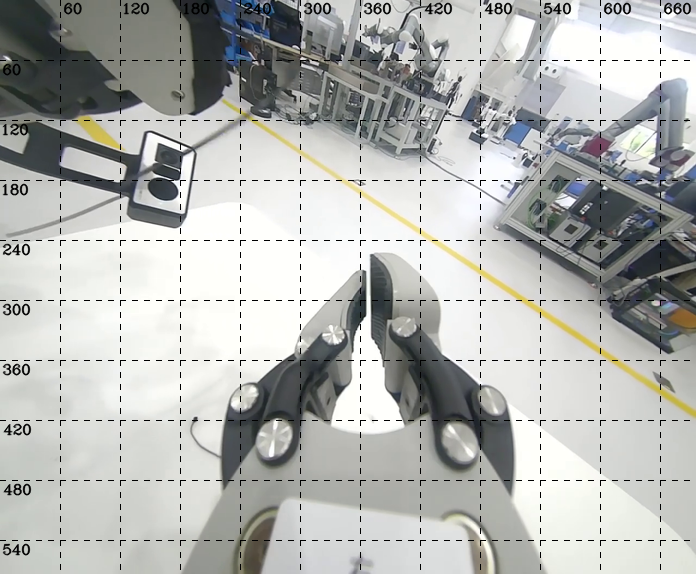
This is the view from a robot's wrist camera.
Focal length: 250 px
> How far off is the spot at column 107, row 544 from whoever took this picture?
19 centimetres
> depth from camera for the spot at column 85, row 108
11 centimetres
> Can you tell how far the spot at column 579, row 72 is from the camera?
436 centimetres
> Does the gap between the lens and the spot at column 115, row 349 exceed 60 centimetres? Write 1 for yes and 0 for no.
0
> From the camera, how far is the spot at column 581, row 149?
253 centimetres
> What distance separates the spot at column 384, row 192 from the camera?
262 centimetres
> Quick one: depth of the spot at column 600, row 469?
114 centimetres
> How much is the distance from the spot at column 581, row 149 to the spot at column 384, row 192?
209 centimetres
